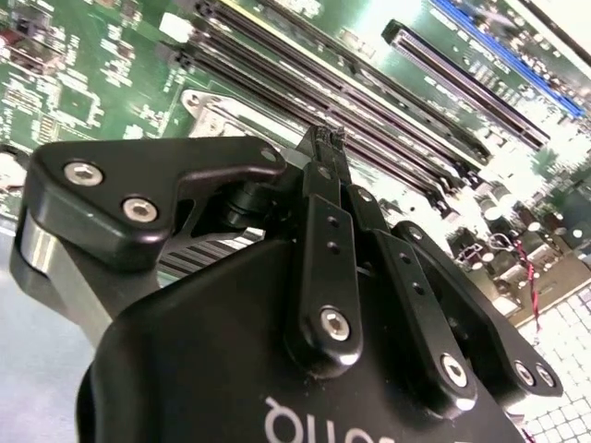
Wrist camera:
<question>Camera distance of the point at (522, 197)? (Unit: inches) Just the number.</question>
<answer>8</answer>
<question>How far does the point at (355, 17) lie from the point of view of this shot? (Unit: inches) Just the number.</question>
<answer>6</answer>
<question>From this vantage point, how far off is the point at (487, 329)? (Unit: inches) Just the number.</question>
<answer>4</answer>
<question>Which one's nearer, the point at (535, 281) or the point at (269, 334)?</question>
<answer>point at (269, 334)</answer>
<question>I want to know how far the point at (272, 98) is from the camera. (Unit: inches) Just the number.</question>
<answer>6</answer>
